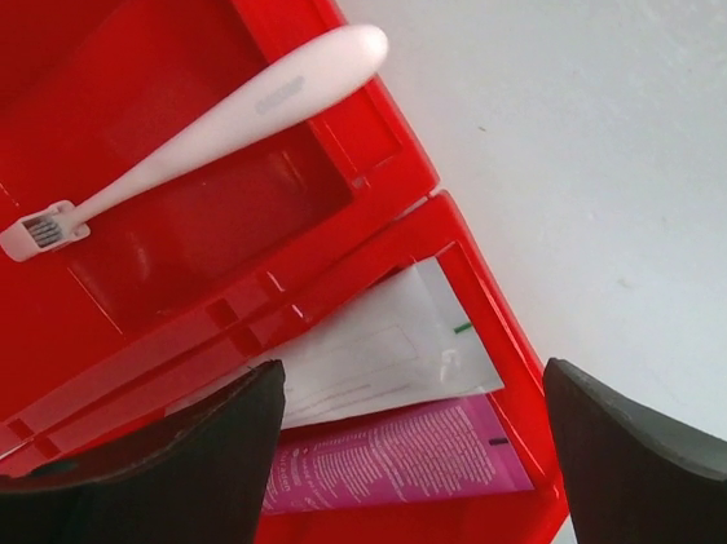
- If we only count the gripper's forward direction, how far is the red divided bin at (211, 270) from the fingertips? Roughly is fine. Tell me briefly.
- 7cm.
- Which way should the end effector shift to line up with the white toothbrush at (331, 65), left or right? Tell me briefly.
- left
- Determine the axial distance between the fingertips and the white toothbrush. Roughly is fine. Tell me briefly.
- Estimated 5cm.
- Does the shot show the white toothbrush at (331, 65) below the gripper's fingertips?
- No.
